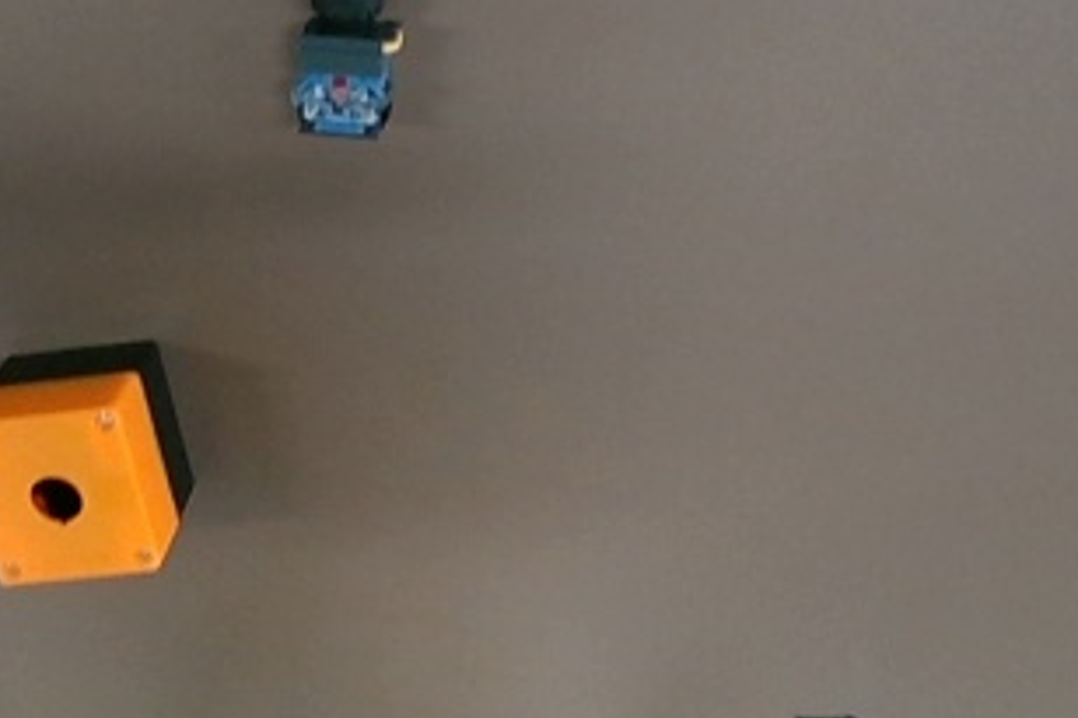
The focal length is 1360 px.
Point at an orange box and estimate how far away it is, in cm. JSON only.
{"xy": [68, 446], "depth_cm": 54.9}
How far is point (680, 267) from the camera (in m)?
0.574
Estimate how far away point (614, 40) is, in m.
0.538
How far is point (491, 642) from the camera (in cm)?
65.3
